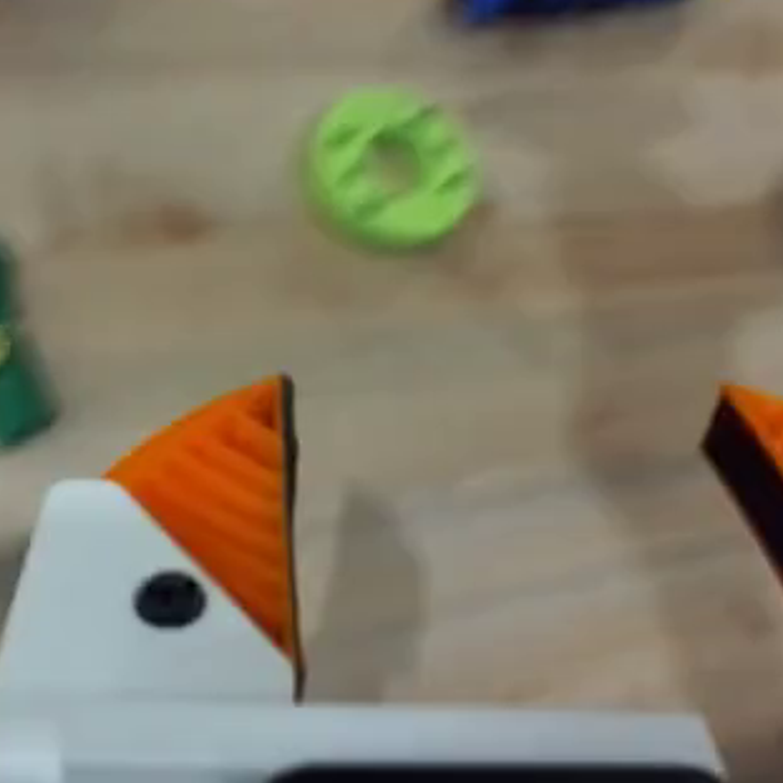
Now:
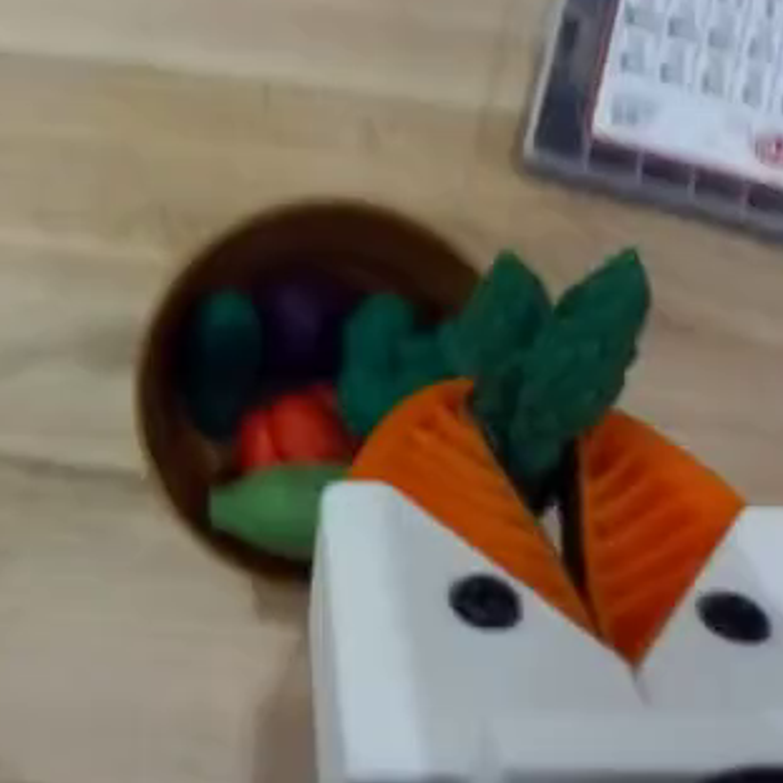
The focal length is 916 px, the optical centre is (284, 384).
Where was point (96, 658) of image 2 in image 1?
out of view
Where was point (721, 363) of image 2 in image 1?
out of view
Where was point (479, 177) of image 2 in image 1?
out of view
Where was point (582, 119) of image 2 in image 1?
out of view
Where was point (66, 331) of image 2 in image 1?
out of view
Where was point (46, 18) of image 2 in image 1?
out of view
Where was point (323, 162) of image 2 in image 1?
out of view
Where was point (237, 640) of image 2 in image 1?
out of view
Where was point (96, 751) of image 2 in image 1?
out of view
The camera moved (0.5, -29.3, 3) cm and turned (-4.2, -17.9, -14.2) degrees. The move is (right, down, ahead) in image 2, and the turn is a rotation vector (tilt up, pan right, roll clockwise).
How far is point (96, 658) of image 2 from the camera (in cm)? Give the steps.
Match in image 1: out of view, so can't triangulate
Depth by eye ≈ 40.5 cm
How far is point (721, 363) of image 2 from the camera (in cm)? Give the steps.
Match in image 1: out of view, so can't triangulate
Depth by eye ≈ 43.0 cm
